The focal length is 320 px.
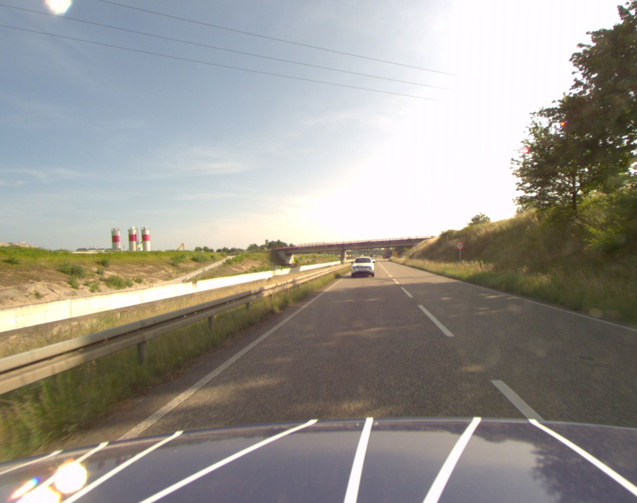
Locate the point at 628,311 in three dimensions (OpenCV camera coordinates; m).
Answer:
(6.90, 1.33, 5.97)

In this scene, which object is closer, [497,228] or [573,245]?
[573,245]

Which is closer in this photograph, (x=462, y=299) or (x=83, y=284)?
(x=462, y=299)

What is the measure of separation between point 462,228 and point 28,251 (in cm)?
6823

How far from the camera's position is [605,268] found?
36.6 feet

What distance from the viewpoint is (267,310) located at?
9.42 meters

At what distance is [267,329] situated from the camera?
313 inches

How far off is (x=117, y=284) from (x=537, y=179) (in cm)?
6379

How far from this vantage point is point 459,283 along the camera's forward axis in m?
16.6

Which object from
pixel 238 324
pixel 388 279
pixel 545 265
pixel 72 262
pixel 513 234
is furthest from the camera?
pixel 72 262

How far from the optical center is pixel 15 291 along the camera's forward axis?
44.1 m

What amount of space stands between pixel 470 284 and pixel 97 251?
77881 millimetres

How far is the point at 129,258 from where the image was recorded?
78961 mm

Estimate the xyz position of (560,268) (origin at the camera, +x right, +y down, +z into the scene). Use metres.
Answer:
(11.85, 0.82, 13.68)

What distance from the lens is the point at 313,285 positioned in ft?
50.0

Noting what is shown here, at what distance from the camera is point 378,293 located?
544 inches

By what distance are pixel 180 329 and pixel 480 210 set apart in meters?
74.4

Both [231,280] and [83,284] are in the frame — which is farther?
[231,280]

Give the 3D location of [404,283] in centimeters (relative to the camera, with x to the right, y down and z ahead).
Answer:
(502, 186, 1744)

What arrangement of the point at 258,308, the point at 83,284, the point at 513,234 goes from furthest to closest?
the point at 83,284, the point at 513,234, the point at 258,308

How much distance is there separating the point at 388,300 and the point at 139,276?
6635 cm

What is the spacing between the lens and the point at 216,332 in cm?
718

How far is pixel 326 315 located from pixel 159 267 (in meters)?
82.1
